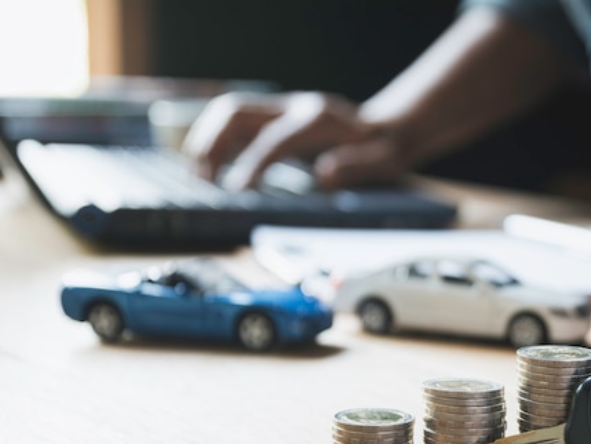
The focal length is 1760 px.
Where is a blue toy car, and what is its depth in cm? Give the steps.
Pixel: (193, 305)
Endpoints: (61, 294), (331, 319)
Apparent size = √((331 − 61)² + (319 − 294)²) = 271 px
Real size ≈ 10.6 cm
Depth = focal length × real size / apparent size = 1760 × 10.6 / 271 = 68.8 cm
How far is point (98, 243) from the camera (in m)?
0.96
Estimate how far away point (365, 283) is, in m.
0.72
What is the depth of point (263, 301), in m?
0.67
